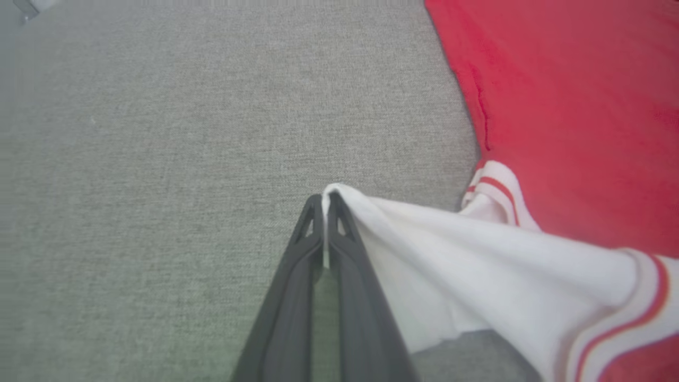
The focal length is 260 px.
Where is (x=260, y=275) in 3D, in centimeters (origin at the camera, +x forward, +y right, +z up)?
(11.0, -3.3, -4.0)

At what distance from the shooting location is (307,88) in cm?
15.9

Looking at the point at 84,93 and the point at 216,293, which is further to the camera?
the point at 84,93

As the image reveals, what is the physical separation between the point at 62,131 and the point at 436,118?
0.227 meters

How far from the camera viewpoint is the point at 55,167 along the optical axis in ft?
0.457

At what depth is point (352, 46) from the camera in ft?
0.586

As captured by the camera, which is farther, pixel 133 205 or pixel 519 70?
pixel 519 70

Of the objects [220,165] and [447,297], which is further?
[220,165]

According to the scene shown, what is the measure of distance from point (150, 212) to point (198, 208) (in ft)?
0.078

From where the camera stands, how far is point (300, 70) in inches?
6.59

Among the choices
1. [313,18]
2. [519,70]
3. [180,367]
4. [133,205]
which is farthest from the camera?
[313,18]

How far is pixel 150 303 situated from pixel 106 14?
0.277m

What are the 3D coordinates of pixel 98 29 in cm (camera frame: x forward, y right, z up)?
(21.4, -20.8, 13.3)

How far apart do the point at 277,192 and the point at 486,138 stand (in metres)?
0.113

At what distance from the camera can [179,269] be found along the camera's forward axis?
11.2cm

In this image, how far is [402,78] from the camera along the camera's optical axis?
0.529ft

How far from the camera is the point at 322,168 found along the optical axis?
132 millimetres

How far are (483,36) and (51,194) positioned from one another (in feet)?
0.927

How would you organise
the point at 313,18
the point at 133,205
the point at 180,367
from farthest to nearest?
1. the point at 313,18
2. the point at 133,205
3. the point at 180,367

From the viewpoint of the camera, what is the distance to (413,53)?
0.568 feet

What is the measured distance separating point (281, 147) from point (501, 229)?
0.109m

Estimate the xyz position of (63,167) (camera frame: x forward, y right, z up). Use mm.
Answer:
(139, -154, 8)

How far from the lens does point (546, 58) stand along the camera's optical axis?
16.7 cm
